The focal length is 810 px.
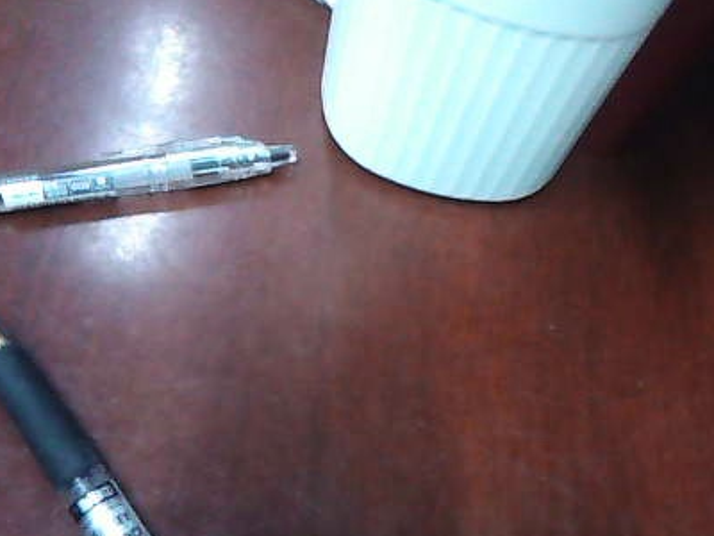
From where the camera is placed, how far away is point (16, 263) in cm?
23.0

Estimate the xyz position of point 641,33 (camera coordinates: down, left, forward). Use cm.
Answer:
(-5.9, -7.1, 20.2)

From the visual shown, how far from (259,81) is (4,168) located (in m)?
0.083

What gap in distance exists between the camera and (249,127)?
0.268m

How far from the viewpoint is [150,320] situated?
22.9 centimetres

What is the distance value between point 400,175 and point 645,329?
0.094 m

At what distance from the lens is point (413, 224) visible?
0.858ft

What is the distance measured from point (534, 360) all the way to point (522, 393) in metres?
0.013

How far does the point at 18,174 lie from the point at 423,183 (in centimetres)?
11.7

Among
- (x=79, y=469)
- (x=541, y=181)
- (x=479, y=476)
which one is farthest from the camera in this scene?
(x=541, y=181)

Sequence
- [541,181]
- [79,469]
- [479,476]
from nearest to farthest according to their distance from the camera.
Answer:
[79,469] < [479,476] < [541,181]

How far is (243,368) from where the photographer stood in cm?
22.7

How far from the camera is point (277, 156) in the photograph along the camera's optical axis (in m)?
0.256

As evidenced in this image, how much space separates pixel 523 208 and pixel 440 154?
4.3 cm

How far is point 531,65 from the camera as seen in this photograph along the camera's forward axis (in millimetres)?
209

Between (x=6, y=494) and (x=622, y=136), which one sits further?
(x=622, y=136)

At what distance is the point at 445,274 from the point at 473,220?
24mm

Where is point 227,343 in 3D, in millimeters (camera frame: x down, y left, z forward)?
(21, 36, 230)

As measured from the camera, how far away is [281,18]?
29.3 centimetres

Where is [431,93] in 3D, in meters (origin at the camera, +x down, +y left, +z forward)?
(-0.049, -0.021, 0.231)

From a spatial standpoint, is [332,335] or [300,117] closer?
[332,335]

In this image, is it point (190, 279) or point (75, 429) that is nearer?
point (75, 429)

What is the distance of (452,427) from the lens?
23.0 centimetres
